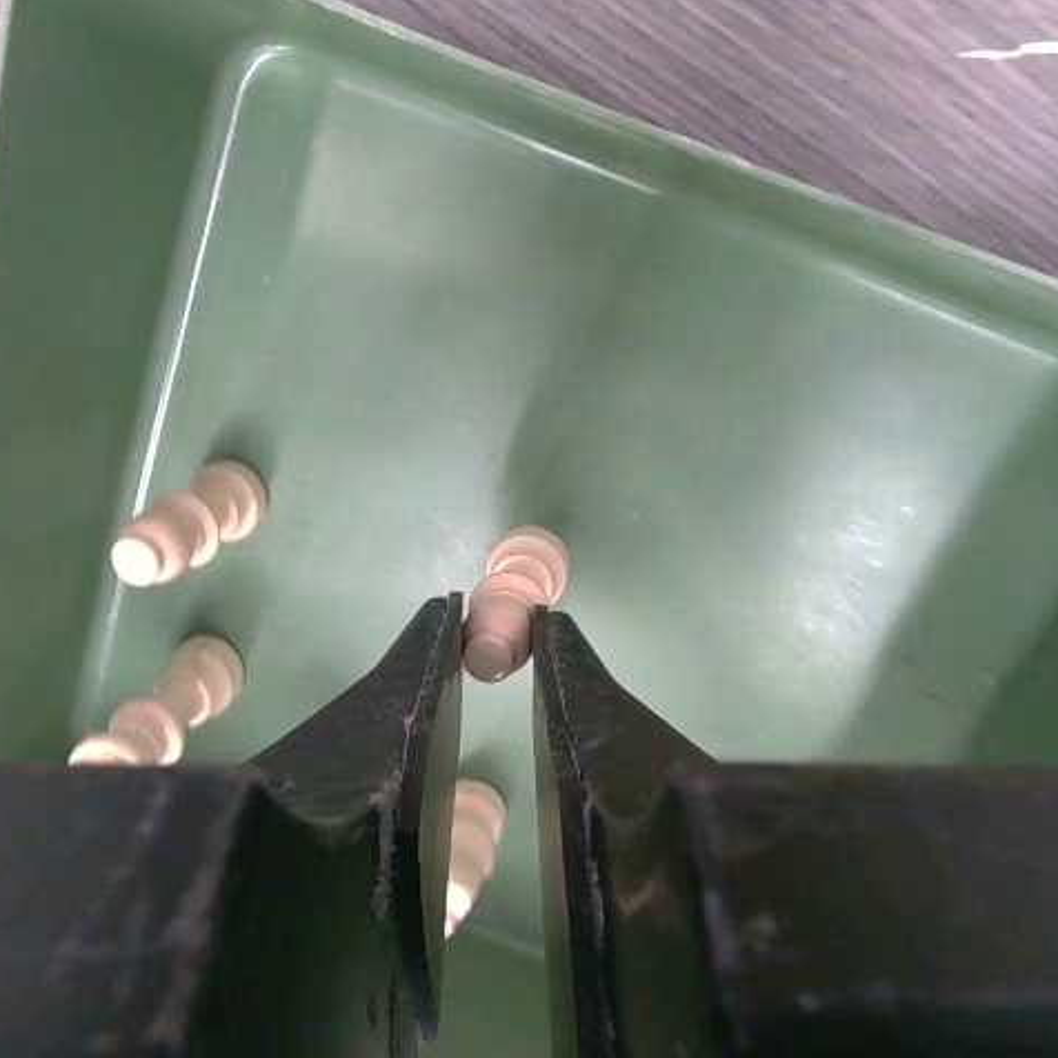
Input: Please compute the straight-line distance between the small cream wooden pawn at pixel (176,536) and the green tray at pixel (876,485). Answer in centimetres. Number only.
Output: 13.3
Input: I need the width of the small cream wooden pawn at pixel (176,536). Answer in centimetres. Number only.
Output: 1.4
